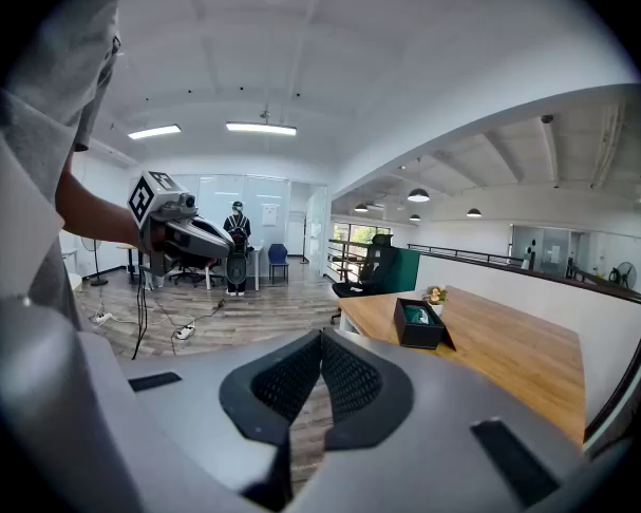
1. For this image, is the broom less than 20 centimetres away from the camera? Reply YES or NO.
Broom not visible
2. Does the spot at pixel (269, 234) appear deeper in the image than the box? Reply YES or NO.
YES
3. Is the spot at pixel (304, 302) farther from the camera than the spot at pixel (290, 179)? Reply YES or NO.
NO
